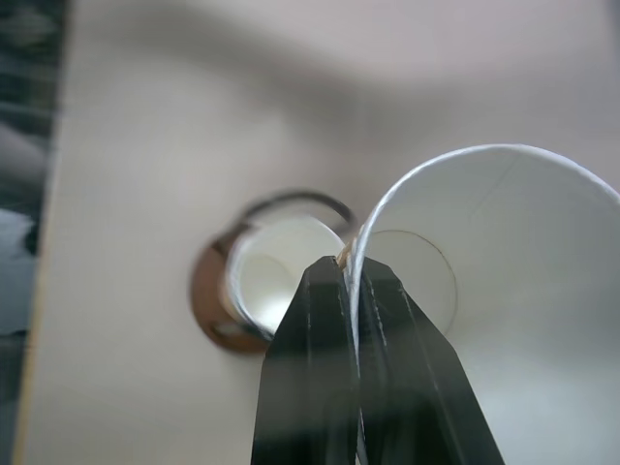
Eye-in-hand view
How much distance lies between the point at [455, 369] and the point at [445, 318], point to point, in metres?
Around 0.094 m.
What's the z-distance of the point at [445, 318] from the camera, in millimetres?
The camera is 150 mm from the point at [445, 318].
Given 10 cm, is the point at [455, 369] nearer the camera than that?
yes
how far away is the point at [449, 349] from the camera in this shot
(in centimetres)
6.3 cm from the camera.
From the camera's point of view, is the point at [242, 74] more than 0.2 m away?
yes
